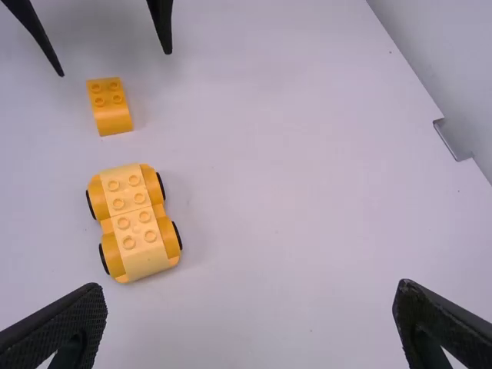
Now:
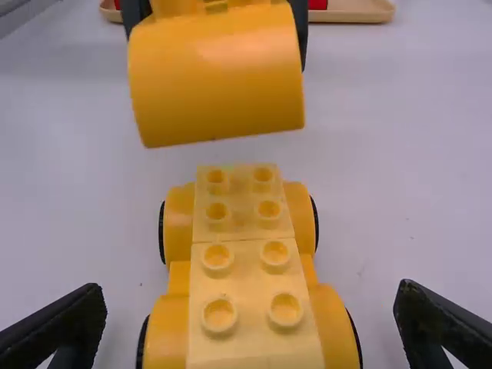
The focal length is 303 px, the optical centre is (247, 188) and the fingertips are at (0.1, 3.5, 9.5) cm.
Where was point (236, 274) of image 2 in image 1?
[131, 226]
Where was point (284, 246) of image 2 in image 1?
[147, 212]
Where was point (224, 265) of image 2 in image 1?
[125, 225]
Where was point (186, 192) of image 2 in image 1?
[97, 184]
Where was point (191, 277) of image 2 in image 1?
[114, 231]
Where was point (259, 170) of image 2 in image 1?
[131, 176]
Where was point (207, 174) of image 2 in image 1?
[108, 182]
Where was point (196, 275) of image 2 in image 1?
[116, 230]
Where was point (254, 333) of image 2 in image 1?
[141, 244]
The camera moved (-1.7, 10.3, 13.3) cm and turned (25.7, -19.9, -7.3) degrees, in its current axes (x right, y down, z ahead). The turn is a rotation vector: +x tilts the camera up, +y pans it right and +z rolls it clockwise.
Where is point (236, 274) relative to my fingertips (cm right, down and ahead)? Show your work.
In image 1: (131, 226)
Lens distortion: small
Without the rotation = (131, 226) rotated by (-25.7, 19.9, 7.3) degrees = (220, 364)
Shift in y = 364 - 274 = 90 px
Pixels from centre = 364 - 188 = 176 px
Depth = (focal length × move down - pixels from centre × move ahead) / shift = (303 × 10.3 - 176 × 13.3) / 90 = (3120.9 - 2340.8) / 90 = 780.1 / 90 = 8.7 cm
Right of the camera = (x - centre x) × depth / focal length = (236 - 247) × 8.7 / 303 = -0.3 cm
Down from the camera = (y - centre y) × depth / focal length = (274 - 188) × 8.7 / 303 = 2.5 cm
Offset = (right, down, depth) - fingertips = (-0.3, 2.5, 8.7) - (0.1, 3.5, 9.5) = (-0.4, -1.0, -0.8) cm
Between the fingers? maybe
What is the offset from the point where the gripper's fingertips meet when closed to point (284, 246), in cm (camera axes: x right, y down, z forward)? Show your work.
In image 1: (147, 212)
Lens distortion: small
Without the rotation = (147, 212) rotated by (-25.7, 19.9, 7.3) degrees = (239, 351)
Shift in y = 351 - 246 = 105 px
Pixels from centre = 351 - 188 = 163 px
Depth = (focal length × move down - pixels from centre × move ahead) / shift = (303 × 10.3 - 163 × 13.3) / 105 = (3120.9 - 2167.9) / 105 = 953 / 105 = 9.1 cm
Right of the camera = (x - centre x) × depth / focal length = (284 - 247) × 9.1 / 303 = 1.1 cm
Down from the camera = (y - centre y) × depth / focal length = (246 - 188) × 9.1 / 303 = 1.7 cm
Offset = (right, down, depth) - fingertips = (1.1, 1.7, 9.1) - (0.1, 3.5, 9.5) = (1.0, -1.8, -0.4) cm
Between the fingers? maybe
